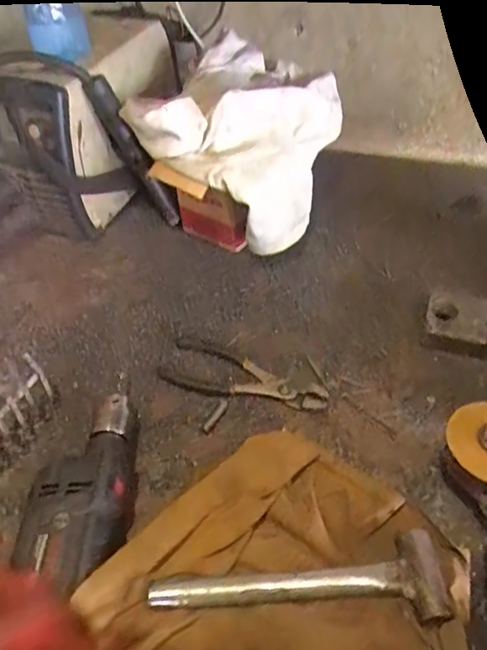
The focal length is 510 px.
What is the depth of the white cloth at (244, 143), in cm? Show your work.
Opposite edges: (130, 98), (288, 247)
Physical size across the view ≈ 29.6 cm
Apparent size = √((288 - 130)² + (247 - 98)²) = 217 px
Distance from the camera = focal length · physical size / apparent size = 510 · 29.6 / 217 = 69.6 cm
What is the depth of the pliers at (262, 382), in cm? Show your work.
Opposite edges: (160, 366), (329, 398)
Physical size across the view ≈ 20.4 cm
Apparent size = √((329 - 160)² + (398 - 366)²) = 172 px
Distance from the camera = focal length · physical size / apparent size = 510 · 20.4 / 172 = 60.5 cm
